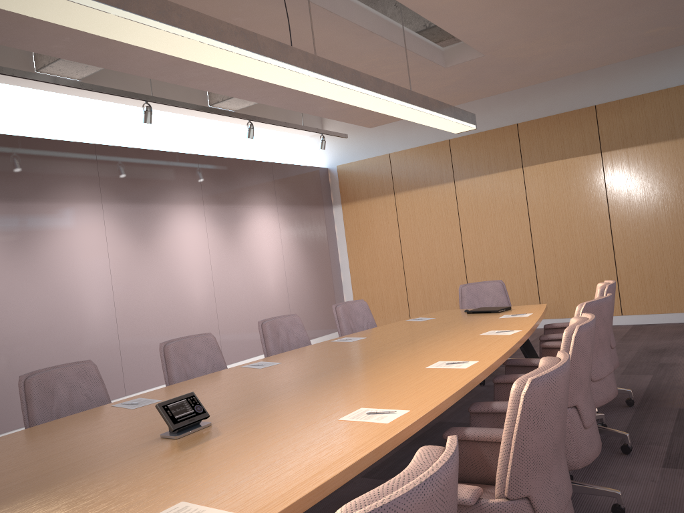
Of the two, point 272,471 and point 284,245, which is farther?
point 284,245

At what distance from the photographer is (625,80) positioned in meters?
7.92

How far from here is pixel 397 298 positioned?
10.0m

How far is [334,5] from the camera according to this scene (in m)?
4.19

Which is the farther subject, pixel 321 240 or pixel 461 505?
pixel 321 240

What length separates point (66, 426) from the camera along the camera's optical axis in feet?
9.14

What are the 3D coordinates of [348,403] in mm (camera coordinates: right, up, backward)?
(27, -633, -2556)

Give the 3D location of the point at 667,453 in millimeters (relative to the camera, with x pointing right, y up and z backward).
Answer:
(1915, -1157, -3484)

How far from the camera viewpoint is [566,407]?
196 cm

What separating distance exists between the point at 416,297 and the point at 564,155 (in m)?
3.19

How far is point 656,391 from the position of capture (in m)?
4.76

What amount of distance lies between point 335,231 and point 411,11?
187 inches

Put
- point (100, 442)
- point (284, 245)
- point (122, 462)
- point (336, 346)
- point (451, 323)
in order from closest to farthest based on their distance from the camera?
point (122, 462), point (100, 442), point (336, 346), point (451, 323), point (284, 245)

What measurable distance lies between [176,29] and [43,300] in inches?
178

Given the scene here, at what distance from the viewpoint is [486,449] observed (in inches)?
92.2

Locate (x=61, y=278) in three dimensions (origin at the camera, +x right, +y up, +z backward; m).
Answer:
(-2.97, -0.24, -6.29)

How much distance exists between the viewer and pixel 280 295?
30.2ft

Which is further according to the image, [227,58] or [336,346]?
[336,346]

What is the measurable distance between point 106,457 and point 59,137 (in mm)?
5581

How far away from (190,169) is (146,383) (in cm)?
283

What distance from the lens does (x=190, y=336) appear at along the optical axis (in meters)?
4.36

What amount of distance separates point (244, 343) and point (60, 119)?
3.73 meters

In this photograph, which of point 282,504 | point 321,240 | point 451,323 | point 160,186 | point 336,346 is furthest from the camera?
point 321,240
